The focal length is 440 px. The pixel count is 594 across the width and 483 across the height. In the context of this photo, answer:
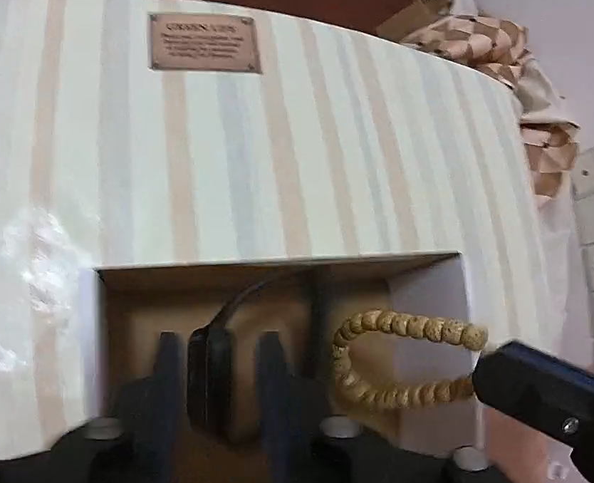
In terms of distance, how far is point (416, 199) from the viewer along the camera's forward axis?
30.1cm

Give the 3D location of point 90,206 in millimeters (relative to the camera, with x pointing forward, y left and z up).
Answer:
(218, 111, 19)

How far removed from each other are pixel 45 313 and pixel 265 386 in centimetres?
15.5

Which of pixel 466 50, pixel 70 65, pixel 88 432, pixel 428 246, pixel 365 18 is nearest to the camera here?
pixel 88 432

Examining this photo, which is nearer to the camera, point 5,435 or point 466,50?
point 5,435

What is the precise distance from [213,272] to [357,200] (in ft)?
0.44

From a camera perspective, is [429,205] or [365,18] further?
[365,18]

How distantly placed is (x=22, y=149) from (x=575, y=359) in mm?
942

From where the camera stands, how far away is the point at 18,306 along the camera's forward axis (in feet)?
0.63

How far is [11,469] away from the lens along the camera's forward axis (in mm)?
64

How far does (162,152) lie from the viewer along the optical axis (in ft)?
0.79

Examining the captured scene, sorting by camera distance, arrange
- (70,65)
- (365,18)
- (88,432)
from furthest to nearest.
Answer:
(365,18), (70,65), (88,432)

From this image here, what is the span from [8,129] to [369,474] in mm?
250

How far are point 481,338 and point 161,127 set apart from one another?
203 mm

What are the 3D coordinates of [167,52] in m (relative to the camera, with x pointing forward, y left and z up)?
(0.257, 0.080, 0.124)

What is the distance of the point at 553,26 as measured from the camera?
732 mm

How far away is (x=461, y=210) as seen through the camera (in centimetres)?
31.6

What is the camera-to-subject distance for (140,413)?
85mm

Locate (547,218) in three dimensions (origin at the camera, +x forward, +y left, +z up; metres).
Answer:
(0.753, -0.493, 0.040)

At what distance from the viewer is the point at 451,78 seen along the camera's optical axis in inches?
13.86

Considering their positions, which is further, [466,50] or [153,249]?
[466,50]

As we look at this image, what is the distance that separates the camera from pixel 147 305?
0.704 ft

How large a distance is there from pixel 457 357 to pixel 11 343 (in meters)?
0.23
